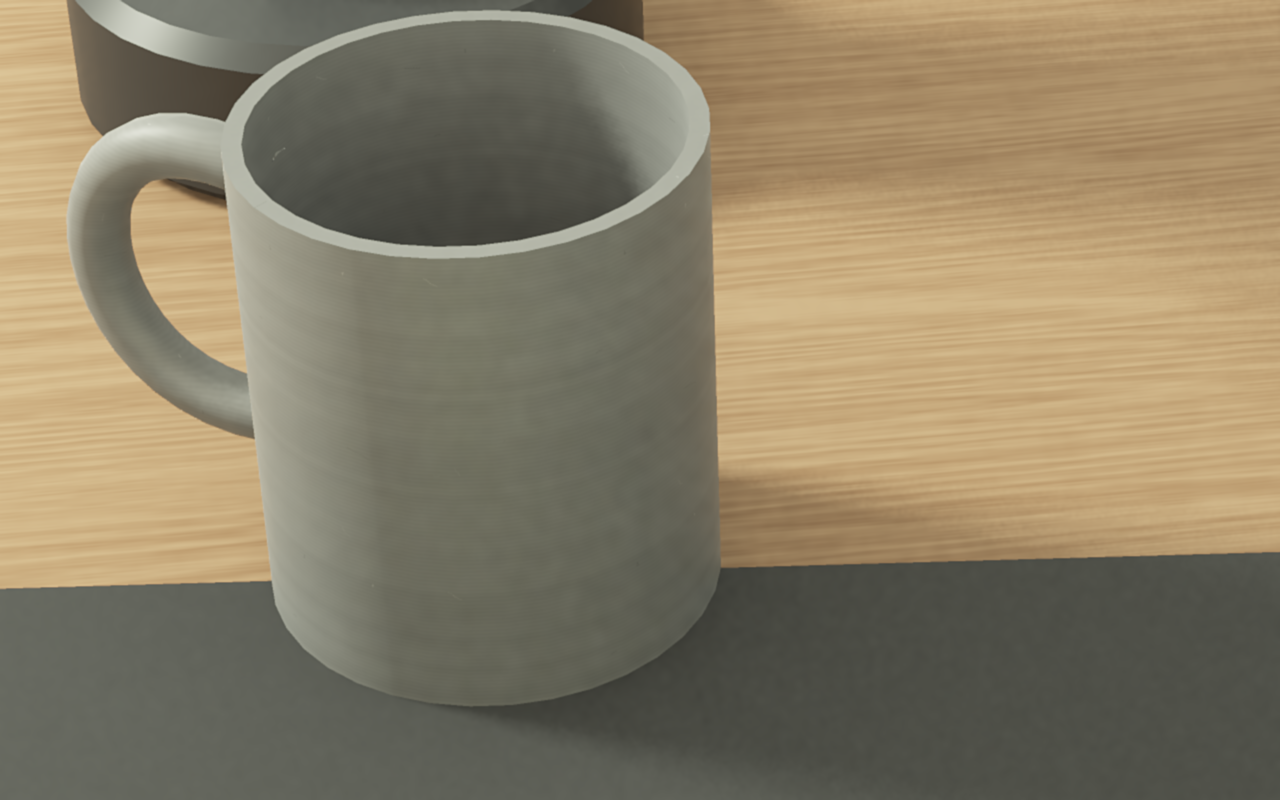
Find the depth of the mug at pixel (455, 384). Close to 484 mm.
what depth is pixel (789, 233) at Close to 627 mm.
1000 mm: is pixel (518, 330) farther than that from the camera? Return a boolean. False
distance from camera to pixel (970, 666)? About 521 mm from the camera.
Give an estimate of the distance between pixel (632, 691) and the mug at pixel (455, 384). Best guess: 63 mm.
